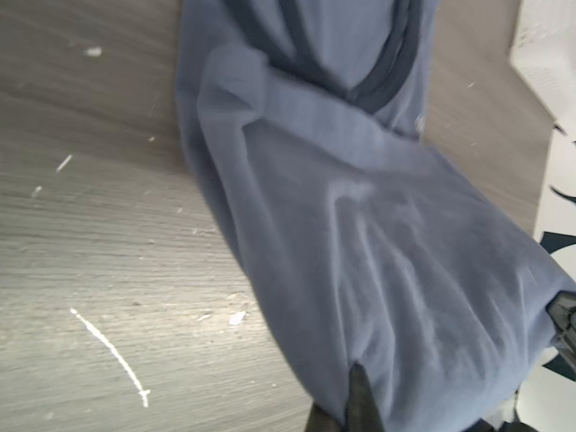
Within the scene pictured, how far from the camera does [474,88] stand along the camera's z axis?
358 mm

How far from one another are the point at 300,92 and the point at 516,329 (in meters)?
0.199

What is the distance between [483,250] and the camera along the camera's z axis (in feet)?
0.564

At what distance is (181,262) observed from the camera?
0.211 metres

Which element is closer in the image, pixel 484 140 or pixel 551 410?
pixel 484 140

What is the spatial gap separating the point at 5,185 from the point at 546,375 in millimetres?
827

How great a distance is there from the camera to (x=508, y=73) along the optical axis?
0.398 meters

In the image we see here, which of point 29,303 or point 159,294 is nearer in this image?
point 29,303

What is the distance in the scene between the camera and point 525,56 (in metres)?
0.366

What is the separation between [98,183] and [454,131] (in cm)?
36.6

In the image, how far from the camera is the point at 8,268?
17.4 cm

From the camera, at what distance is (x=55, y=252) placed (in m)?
0.181

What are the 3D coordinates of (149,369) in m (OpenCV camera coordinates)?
(-0.088, 0.094, 0.211)

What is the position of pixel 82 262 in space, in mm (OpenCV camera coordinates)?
(-112, 24, 187)

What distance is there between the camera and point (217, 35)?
0.200 meters

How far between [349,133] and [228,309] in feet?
0.523

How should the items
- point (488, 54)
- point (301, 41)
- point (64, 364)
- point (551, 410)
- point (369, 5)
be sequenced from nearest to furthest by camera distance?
point (64, 364) → point (301, 41) → point (369, 5) → point (488, 54) → point (551, 410)

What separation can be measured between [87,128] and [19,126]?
26 millimetres

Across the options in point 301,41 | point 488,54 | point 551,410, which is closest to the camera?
point 301,41

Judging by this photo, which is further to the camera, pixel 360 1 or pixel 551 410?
pixel 551 410

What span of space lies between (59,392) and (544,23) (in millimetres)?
585

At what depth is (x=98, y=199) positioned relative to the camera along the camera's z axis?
18.7cm

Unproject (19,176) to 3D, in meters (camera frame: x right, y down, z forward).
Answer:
(-0.130, -0.018, 0.172)
